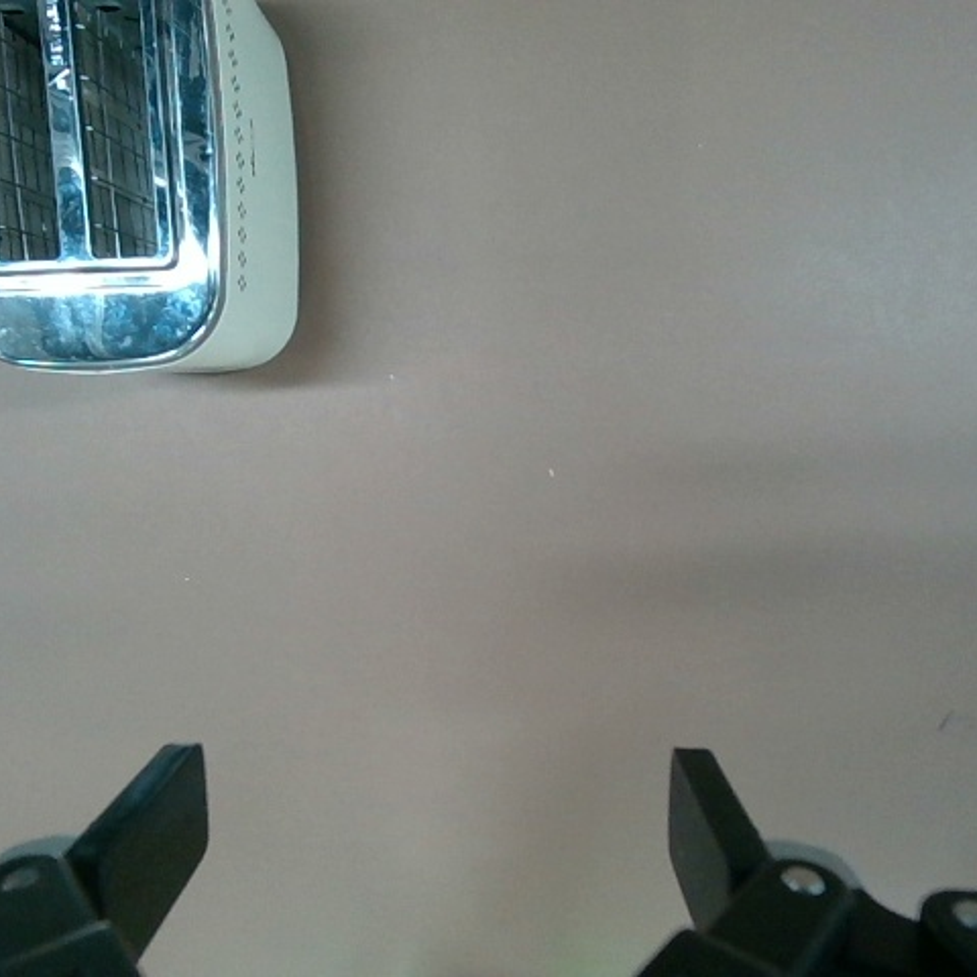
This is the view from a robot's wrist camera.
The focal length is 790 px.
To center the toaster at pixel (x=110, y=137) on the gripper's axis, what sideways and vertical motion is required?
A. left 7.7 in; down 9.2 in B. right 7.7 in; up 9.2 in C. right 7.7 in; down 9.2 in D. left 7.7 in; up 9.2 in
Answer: D. left 7.7 in; up 9.2 in
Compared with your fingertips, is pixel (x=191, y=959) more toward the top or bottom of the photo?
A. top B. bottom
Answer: B. bottom
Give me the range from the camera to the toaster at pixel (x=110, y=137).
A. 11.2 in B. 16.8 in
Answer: B. 16.8 in
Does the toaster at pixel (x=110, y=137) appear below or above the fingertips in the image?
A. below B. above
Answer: B. above
